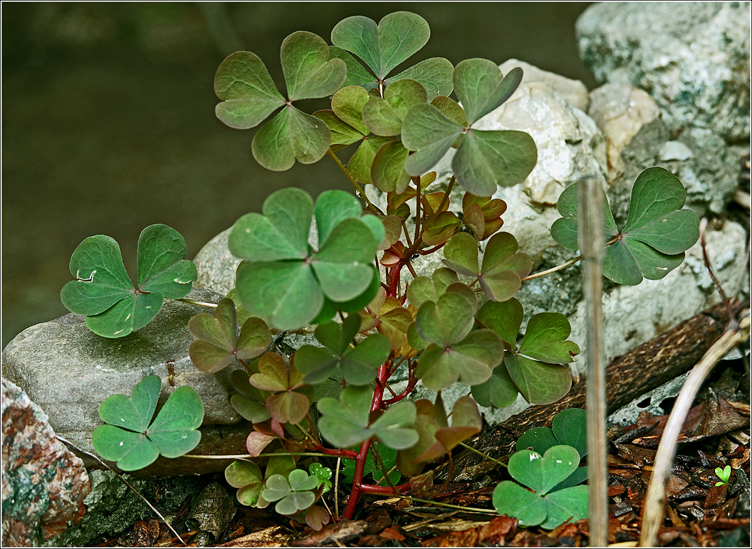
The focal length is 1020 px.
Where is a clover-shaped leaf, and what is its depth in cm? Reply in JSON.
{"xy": [299, 266], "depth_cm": 14.8}
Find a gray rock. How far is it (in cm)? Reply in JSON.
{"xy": [125, 504], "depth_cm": 17.2}
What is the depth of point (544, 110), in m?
0.21
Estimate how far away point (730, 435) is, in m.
0.18
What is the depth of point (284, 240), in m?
0.15
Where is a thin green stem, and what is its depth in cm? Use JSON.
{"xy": [265, 455], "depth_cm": 15.9}
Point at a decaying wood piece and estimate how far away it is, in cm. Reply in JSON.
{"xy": [619, 386], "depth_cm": 19.7}
